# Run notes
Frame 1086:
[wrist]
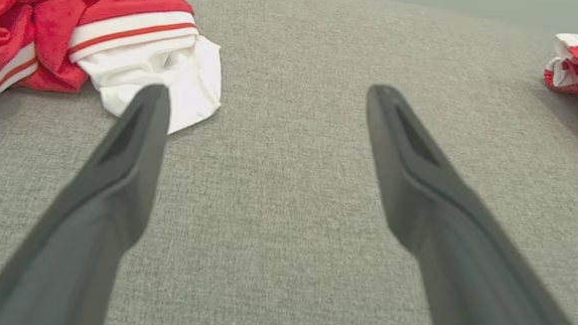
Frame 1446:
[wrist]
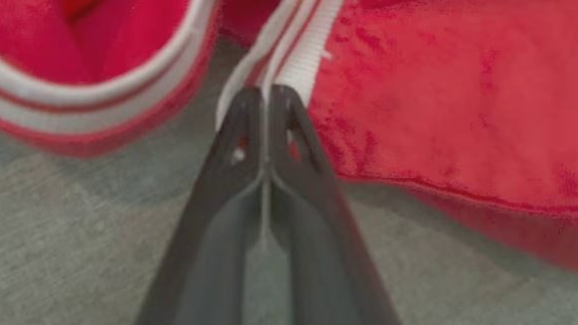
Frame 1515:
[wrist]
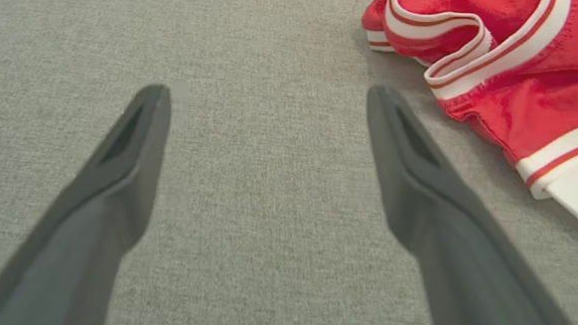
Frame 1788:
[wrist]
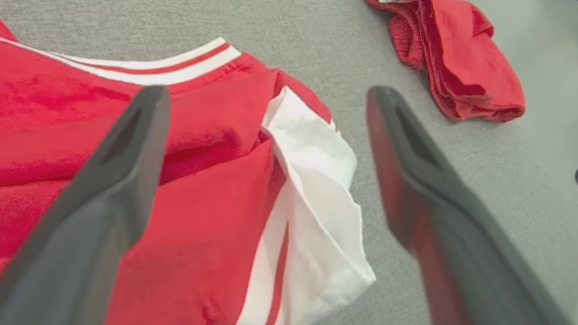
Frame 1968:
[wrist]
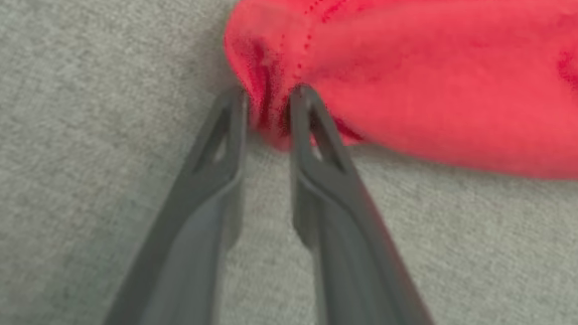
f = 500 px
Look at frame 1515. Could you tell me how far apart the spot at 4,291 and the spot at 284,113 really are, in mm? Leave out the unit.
216
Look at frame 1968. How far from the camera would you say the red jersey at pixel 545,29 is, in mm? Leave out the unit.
147
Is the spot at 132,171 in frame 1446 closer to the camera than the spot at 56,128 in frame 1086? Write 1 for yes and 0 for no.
1
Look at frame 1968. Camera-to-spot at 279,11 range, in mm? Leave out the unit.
112
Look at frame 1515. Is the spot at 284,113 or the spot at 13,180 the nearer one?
spot at 13,180
